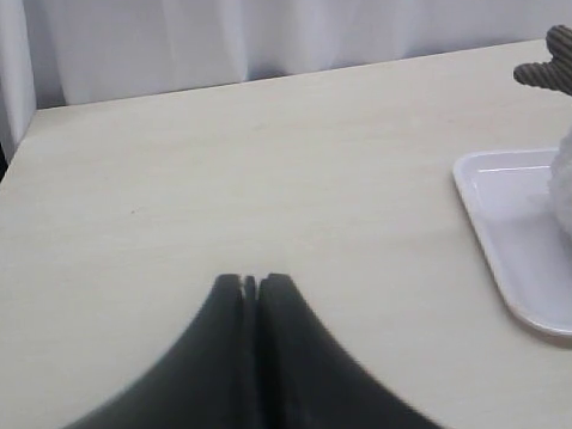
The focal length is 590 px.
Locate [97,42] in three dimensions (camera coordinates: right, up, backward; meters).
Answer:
(-0.210, 0.192, -0.644)

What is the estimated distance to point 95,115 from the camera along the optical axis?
0.653 metres

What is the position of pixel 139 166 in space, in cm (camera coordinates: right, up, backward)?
(-13.9, 4.5, -55.0)

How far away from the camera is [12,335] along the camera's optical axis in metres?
0.391

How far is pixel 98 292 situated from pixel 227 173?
0.534ft

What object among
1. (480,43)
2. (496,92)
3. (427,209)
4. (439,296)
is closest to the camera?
(439,296)

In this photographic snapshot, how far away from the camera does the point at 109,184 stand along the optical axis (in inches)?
20.89

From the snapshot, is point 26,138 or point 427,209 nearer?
point 427,209

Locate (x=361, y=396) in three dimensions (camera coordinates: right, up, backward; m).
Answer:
(0.009, -0.023, -0.075)

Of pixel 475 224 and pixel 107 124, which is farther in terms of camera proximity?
pixel 107 124

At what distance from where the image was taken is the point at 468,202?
0.440 m

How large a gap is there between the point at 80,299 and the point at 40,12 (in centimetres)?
37.0

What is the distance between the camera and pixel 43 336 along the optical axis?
386 mm

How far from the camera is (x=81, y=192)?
1.714ft

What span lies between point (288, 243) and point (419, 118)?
8.49 inches

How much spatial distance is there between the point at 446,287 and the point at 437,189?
0.365 feet

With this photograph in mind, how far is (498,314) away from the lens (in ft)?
1.172

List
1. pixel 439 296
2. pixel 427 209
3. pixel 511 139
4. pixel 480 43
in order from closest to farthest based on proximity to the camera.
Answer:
pixel 439 296 < pixel 427 209 < pixel 511 139 < pixel 480 43

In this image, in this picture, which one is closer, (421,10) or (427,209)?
(427,209)

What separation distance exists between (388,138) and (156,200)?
218 millimetres

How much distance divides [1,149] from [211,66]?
0.876 feet

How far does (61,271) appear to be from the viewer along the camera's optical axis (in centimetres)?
43.9

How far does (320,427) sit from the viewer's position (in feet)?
0.216
